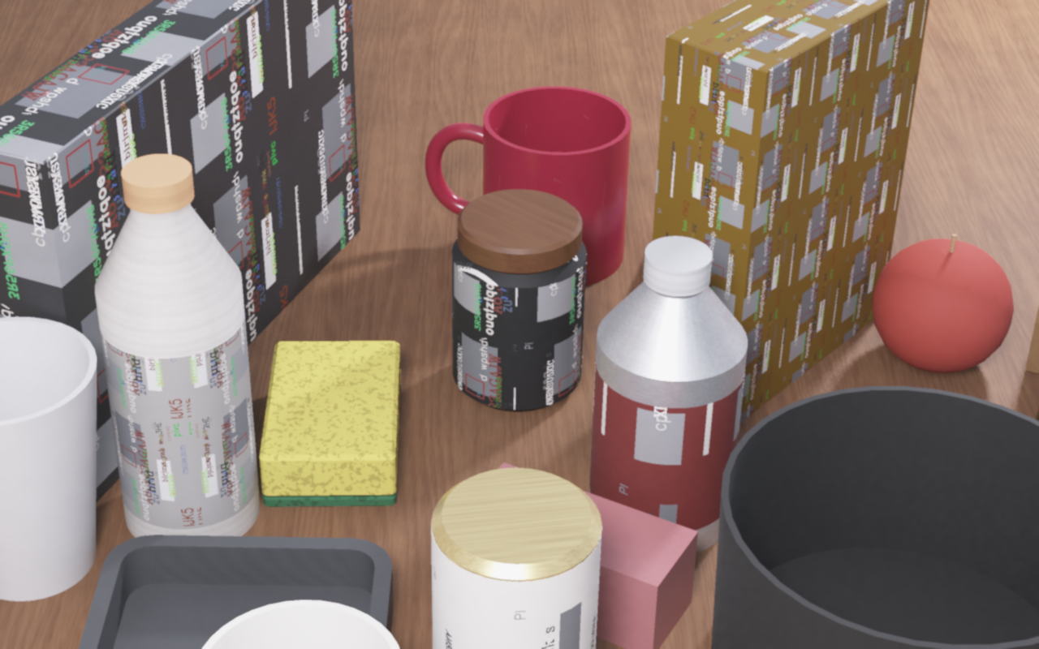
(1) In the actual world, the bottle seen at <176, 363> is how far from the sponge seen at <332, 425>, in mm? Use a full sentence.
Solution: In the real scene, the bottle seen at <176, 363> and the sponge seen at <332, 425> are separated by 116 millimeters, point to point.
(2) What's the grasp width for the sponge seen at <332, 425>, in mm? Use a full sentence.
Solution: Side to side, the width of the sponge seen at <332, 425> is about 66 millimeters.
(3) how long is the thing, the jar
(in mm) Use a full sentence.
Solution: The longest side of the jar is approximately 116 millimeters.
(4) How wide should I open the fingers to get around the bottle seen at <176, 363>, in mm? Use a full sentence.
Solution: Width-wise, the bottle seen at <176, 363> comes in at 63 millimeters.
